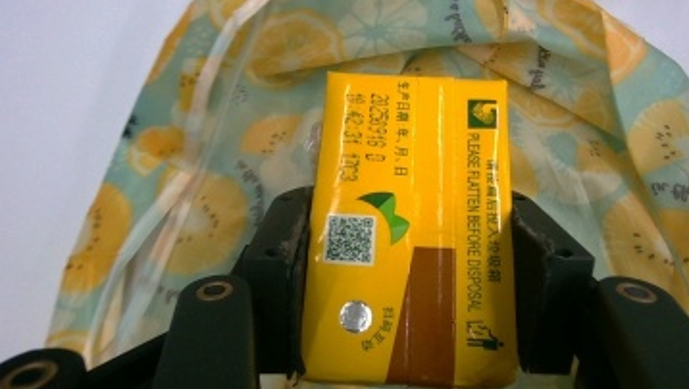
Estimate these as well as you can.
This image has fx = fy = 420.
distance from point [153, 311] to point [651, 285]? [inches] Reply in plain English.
The real-world distance between point [153, 311] and point [651, 285] is approximately 6.6in.
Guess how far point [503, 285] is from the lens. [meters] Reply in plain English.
The distance between the lens and point [503, 285] is 0.082m.
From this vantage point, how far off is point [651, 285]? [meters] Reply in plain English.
In camera coordinates, point [651, 285] has a depth of 0.067m.
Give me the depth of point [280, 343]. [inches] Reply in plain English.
Along the camera's viewing axis, point [280, 343] is 3.0in out.
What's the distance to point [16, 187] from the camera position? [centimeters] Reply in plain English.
Point [16, 187] is at a depth of 22.0cm.
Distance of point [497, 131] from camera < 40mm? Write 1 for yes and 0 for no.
0
